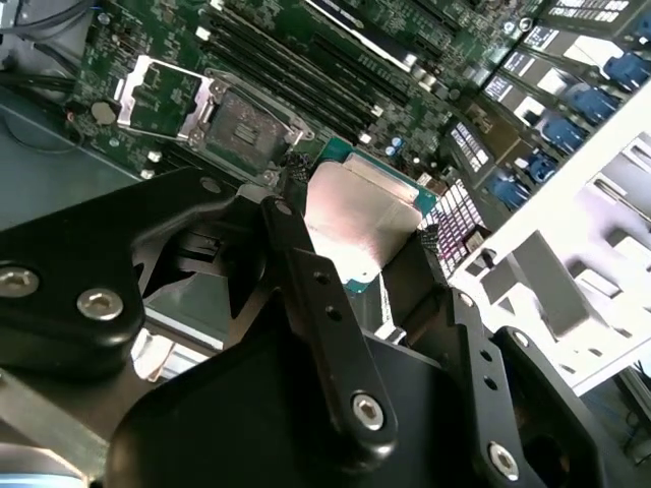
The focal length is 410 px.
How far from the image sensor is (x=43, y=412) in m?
0.06

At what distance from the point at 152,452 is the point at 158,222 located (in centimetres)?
4.9

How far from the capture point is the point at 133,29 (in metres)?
0.31

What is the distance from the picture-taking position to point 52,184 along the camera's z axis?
1.020 feet

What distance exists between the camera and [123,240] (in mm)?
76

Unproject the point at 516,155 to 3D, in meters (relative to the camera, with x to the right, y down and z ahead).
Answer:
(0.114, -0.051, 0.237)

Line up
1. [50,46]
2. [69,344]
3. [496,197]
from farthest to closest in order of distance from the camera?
1. [50,46]
2. [496,197]
3. [69,344]

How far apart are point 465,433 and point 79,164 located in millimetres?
377

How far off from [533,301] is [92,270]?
1.556 feet

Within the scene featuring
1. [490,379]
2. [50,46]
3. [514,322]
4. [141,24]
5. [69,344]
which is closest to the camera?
[69,344]

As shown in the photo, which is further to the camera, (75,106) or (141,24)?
(75,106)

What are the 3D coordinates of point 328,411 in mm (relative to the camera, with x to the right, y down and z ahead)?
(1, 25, 61)

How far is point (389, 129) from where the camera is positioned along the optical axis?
13.45 inches

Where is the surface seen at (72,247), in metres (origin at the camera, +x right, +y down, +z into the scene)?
(-0.044, 0.001, 0.070)

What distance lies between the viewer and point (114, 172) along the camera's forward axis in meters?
0.36

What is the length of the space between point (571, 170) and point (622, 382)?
128.9 cm

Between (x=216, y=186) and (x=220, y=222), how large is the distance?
0.01 meters

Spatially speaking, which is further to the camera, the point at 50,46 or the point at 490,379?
the point at 50,46

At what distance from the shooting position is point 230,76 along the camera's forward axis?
32.6 cm

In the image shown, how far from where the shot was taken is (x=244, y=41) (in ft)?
1.02

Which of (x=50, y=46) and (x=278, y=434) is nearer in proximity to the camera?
(x=278, y=434)

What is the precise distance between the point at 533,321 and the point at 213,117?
413 mm

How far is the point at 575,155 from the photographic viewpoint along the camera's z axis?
0.19m
